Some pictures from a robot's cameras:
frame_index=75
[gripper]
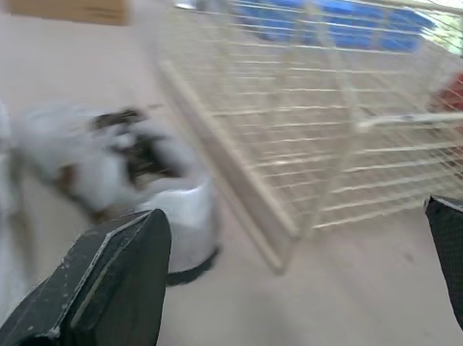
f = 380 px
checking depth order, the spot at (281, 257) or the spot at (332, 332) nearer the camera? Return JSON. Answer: {"value": "spot at (332, 332)"}
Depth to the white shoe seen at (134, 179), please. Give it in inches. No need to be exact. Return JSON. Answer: {"value_in": 8}
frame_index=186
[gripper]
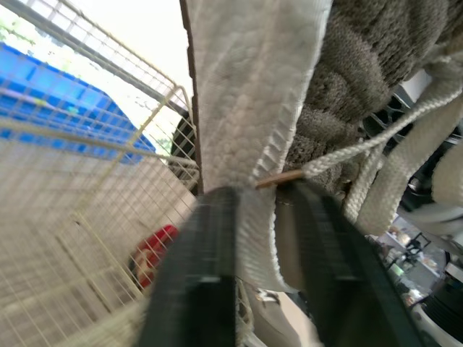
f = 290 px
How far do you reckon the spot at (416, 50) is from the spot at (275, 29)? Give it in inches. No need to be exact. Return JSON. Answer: {"value_in": 2}
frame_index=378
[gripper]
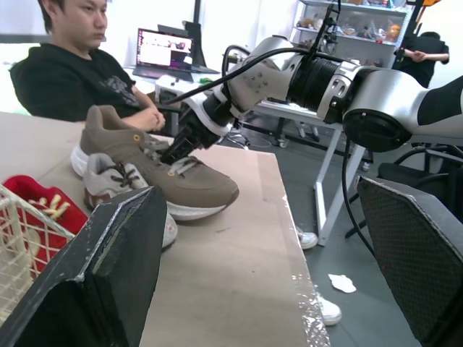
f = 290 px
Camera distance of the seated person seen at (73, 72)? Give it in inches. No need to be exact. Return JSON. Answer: {"value_in": 34}
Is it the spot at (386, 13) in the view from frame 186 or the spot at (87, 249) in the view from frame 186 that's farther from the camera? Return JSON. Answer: {"value": "spot at (87, 249) in the view from frame 186"}
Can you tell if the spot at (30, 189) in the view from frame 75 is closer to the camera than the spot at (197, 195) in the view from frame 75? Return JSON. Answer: {"value": false}
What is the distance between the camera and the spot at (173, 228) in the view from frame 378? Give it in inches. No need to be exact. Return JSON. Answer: {"value_in": 13}
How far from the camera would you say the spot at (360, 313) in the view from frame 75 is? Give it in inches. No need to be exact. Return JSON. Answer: {"value_in": 8}
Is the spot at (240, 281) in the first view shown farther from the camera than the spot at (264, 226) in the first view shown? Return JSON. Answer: {"value": false}
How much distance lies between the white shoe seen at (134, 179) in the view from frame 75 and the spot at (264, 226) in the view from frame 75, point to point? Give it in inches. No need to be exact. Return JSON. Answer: {"value_in": 4}
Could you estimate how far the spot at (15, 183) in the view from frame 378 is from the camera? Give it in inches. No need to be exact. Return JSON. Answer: {"value_in": 12}
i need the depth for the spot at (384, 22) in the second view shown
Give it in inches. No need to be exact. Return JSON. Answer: {"value_in": 3}
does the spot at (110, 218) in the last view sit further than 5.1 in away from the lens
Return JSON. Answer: {"value": false}
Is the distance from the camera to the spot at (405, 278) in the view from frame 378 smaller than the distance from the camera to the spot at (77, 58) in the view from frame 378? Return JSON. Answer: {"value": true}
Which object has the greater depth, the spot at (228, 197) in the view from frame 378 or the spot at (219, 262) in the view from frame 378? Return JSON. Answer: {"value": "spot at (228, 197) in the view from frame 378"}
